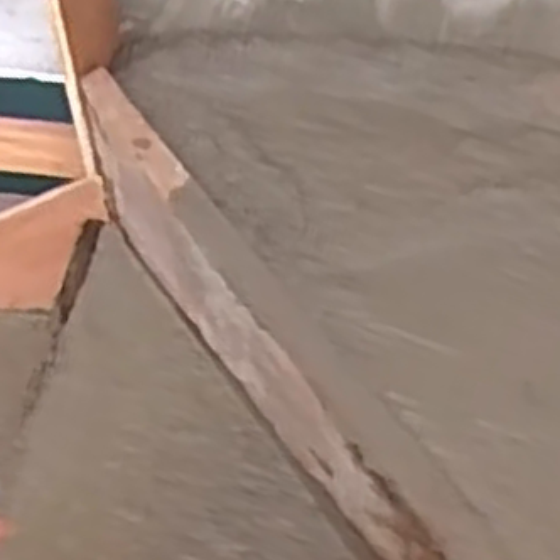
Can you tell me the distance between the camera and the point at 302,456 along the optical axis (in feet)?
2.966

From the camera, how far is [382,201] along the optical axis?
3.125 ft

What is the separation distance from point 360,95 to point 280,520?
1.285 feet

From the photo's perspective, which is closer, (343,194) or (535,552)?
(535,552)

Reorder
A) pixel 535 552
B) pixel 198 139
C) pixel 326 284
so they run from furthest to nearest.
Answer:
pixel 198 139 → pixel 326 284 → pixel 535 552

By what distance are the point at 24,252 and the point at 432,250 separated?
0.494m

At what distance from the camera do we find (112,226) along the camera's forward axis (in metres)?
1.142

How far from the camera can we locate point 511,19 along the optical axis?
3.422 feet

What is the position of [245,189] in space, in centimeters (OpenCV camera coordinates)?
(-2.9, -7.5, 95.9)

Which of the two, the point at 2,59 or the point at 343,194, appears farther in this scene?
the point at 2,59

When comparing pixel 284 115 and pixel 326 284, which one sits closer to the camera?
pixel 326 284

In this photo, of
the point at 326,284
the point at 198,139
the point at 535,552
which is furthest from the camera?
the point at 198,139

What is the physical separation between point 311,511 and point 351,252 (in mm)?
220

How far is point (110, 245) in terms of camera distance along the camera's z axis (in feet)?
3.722

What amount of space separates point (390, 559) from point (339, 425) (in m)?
0.111

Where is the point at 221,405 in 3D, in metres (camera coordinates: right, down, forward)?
(-0.054, 0.115, 1.066)

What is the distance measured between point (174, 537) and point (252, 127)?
1.197 feet

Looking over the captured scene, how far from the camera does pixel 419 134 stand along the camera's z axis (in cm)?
103.7

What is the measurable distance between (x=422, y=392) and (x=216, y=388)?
0.975 ft

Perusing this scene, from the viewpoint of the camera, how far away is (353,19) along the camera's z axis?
1062 millimetres

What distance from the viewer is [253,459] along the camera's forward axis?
980 millimetres

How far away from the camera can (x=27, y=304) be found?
124.5 cm

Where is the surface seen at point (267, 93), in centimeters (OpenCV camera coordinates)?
(-1.2, -17.4, 107.2)
